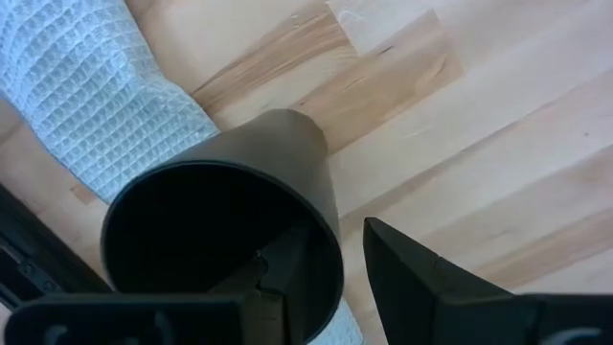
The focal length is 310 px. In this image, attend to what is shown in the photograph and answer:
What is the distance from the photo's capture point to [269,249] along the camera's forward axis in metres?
0.078

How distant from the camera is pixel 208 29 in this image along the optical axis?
18.9cm

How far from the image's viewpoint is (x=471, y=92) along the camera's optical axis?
191 millimetres

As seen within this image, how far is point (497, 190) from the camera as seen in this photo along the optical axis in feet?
0.700

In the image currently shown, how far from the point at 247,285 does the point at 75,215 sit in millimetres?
260

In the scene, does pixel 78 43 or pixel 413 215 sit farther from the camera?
pixel 413 215

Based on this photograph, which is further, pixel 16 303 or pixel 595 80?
pixel 16 303

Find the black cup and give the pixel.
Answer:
(225, 230)

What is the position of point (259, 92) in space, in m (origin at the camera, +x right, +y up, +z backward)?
(-0.032, 0.054, -0.202)

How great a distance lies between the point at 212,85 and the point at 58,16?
3.41 inches

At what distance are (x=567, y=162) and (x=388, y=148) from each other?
11.8cm

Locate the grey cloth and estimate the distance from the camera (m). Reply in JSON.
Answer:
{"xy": [105, 91], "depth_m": 0.185}

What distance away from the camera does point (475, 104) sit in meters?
0.194

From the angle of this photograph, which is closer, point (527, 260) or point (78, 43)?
point (78, 43)

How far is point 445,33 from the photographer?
0.180 m

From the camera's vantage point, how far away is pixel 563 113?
19.1 centimetres

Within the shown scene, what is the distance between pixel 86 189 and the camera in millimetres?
239

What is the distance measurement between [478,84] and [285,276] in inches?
7.17

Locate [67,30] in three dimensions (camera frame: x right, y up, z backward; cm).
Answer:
(-13.5, 8.1, -17.1)
